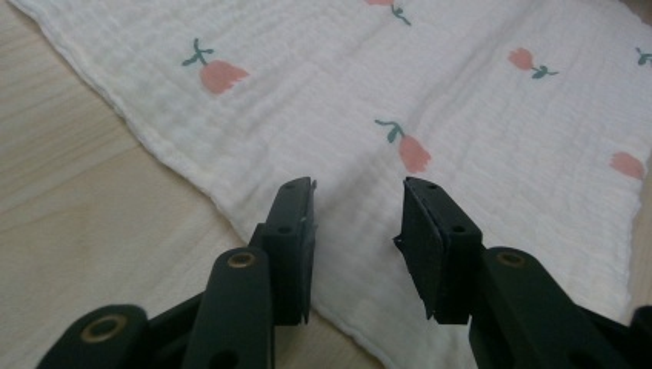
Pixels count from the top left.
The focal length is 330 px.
Q: Please tell me the depth of the surface at (x=531, y=40) as seen from the camera. Use a full sentence.
A: The surface at (x=531, y=40) is at a depth of 191 mm.
Q: Estimate the distance between the camera and the surface at (x=526, y=89). Use a full sentence.
A: The surface at (x=526, y=89) sits 171 mm from the camera.
Q: Distance of the surface at (x=635, y=143) from the lens? Use a full sentence.
A: The surface at (x=635, y=143) lies at roughly 170 mm from the camera.
Q: Compared with the surface at (x=642, y=166), is the surface at (x=122, y=288) closer to the camera? Return a boolean.
A: True
Q: How far does the camera sit from the surface at (x=380, y=183)? Use a full sentence.
A: The distance from the camera to the surface at (x=380, y=183) is 129 mm.
Q: What's the z-distance of the surface at (x=42, y=203) from the camera? Use a full sentence.
A: The picture puts the surface at (x=42, y=203) at a depth of 101 mm.
Q: In three-dimensional space, how far apart are the surface at (x=42, y=203) and the surface at (x=642, y=166)? Use a full sentence.
A: A straight line from the surface at (x=42, y=203) to the surface at (x=642, y=166) would be 251 mm long.
Q: Tell me how far it is between the surface at (x=526, y=89) and the surface at (x=380, y=183). Use a full sentence.
A: The surface at (x=526, y=89) and the surface at (x=380, y=183) are 105 mm apart.
